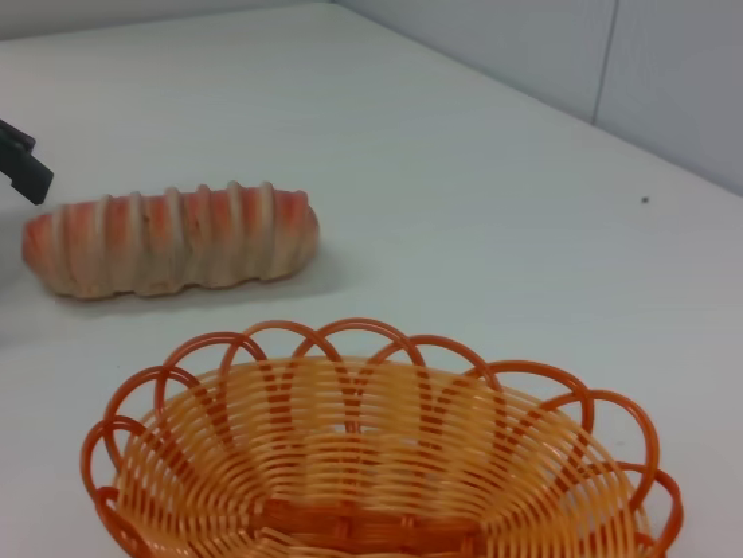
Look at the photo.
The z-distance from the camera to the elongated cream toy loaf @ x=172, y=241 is 38.8 cm.
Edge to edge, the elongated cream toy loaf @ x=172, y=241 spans 5.0 cm.
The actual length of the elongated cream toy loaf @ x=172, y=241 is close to 14.4 cm.
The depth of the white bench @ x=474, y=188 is 51.0 cm.
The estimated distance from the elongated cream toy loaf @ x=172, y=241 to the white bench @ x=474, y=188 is 21.1 cm.
